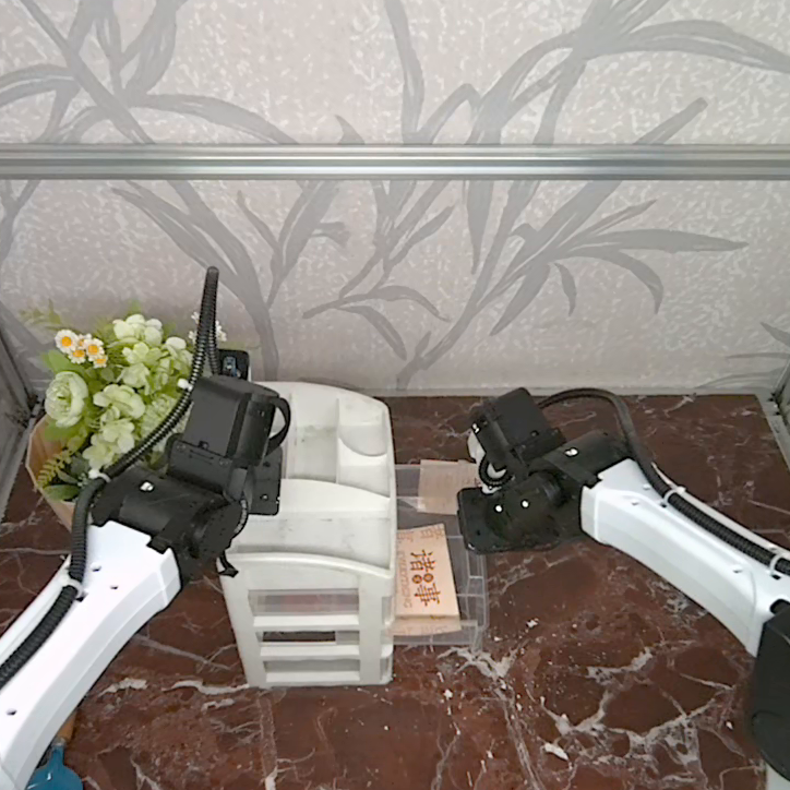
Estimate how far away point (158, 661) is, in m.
0.966
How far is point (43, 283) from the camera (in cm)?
111.4
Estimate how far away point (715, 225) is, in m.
1.059
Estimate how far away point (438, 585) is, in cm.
93.2
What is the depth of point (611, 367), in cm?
124.6
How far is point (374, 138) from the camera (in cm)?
96.2
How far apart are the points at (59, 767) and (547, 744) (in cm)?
53.4
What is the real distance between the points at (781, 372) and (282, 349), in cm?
77.0
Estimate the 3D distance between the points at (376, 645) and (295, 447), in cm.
23.4
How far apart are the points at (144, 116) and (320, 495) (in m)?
0.505
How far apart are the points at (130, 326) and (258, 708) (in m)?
0.448
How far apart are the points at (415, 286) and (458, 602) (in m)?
0.462
